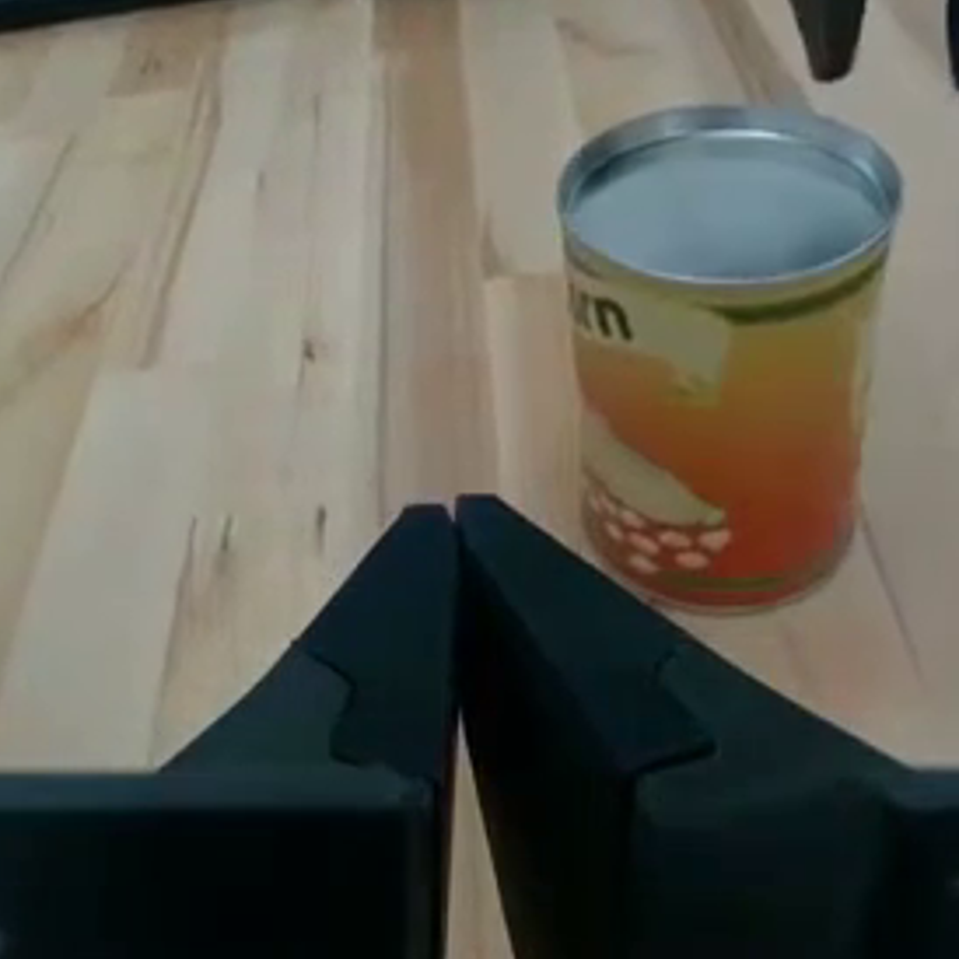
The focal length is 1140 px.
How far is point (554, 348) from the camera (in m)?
0.354
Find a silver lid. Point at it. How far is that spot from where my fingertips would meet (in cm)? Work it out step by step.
Where the fingertips would meet: pixel (445, 550), depth ≈ 11.0 cm
Silver lid: pixel (722, 197), depth ≈ 23.1 cm
Forward = object depth − fingertip depth = 23.1 − 11.0 = 12.1 cm
Right of the fingertips ≈ 6.8 cm
Down from the fingertips ≈ -5.1 cm
Total distance = √(forward² + right² + down²) = √(12.1² + 6.8² + (-5.1)²) = 14.8 cm
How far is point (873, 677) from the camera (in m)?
0.249
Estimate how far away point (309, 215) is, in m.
0.441
